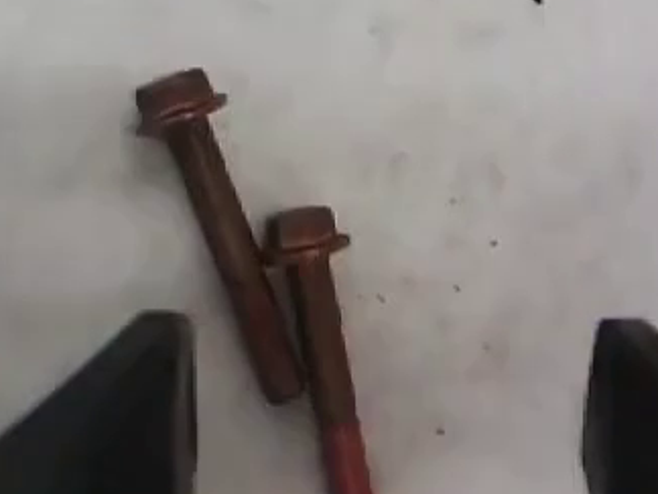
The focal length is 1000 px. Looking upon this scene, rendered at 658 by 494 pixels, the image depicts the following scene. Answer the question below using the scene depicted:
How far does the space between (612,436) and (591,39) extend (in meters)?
0.20

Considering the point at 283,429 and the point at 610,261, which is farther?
the point at 610,261

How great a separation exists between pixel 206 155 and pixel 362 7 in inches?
2.58

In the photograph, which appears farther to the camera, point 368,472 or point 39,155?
point 368,472

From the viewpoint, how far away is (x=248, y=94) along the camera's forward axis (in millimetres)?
229

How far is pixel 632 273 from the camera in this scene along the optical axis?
28.9cm

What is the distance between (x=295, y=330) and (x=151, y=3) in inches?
3.10

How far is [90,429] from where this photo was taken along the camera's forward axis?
9.2 centimetres

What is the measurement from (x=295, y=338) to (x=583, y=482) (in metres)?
0.10

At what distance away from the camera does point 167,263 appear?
0.710 feet

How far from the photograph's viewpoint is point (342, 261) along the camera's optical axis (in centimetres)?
23.9

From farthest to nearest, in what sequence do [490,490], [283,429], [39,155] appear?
[490,490]
[283,429]
[39,155]

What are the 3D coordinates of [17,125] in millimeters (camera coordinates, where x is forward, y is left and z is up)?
(202, 62, 24)

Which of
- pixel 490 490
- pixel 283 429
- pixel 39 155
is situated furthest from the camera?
pixel 490 490

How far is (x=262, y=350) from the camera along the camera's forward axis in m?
0.22

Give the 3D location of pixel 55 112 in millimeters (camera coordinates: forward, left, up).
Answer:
(206, 55, 27)

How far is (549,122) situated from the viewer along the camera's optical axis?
27.7 centimetres

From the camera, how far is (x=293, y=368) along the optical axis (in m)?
0.22

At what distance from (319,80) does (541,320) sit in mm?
89

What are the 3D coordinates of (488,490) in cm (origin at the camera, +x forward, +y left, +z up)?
(25.7, -4.0, -6.0)

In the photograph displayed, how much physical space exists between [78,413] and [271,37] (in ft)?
0.50

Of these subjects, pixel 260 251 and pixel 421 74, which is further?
pixel 421 74

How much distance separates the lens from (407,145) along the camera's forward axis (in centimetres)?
25.1
